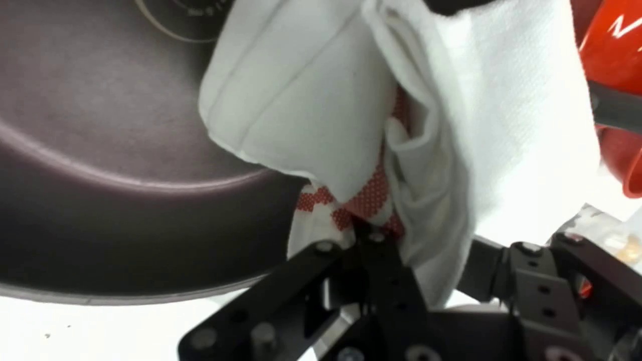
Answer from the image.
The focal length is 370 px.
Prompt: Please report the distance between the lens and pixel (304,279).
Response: approximately 106 millimetres

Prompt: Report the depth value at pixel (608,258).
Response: approximately 113 millimetres

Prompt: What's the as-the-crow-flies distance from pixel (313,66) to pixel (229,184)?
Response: approximately 138 millimetres

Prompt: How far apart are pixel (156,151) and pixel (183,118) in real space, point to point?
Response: approximately 26 millimetres

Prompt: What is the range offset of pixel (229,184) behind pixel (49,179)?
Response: approximately 58 millimetres

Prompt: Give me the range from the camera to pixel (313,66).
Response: approximately 127 millimetres

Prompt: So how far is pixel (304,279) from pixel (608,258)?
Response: approximately 93 millimetres

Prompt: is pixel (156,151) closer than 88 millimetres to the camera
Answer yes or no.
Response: no

